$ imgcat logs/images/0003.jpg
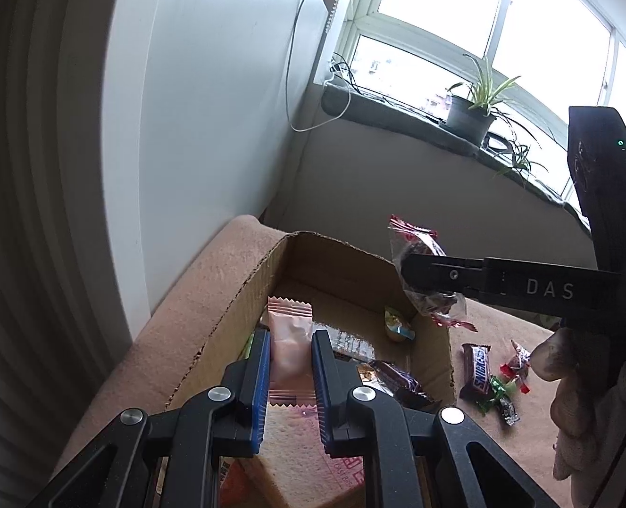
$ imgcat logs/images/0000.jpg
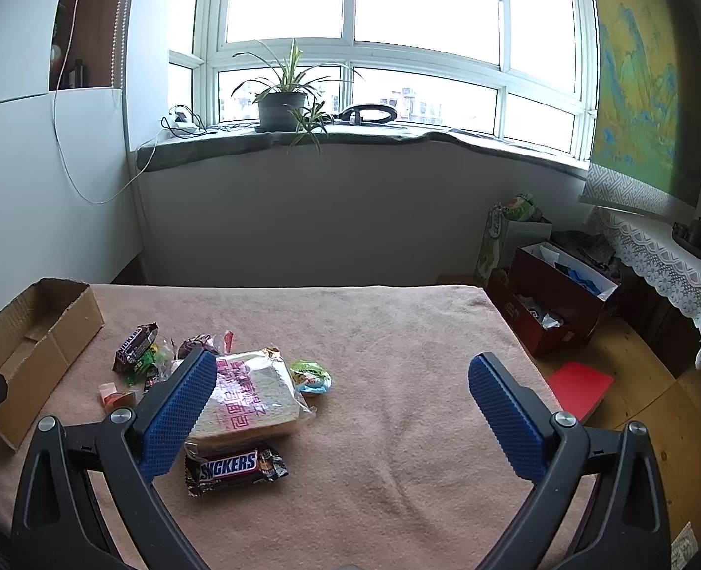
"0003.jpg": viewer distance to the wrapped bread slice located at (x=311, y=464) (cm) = 13.4
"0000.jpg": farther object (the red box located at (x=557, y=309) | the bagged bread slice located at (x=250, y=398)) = red box
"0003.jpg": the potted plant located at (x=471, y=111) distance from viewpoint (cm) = 65.8
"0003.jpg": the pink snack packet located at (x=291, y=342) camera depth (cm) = 12.1
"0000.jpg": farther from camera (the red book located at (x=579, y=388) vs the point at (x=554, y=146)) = point at (x=554, y=146)
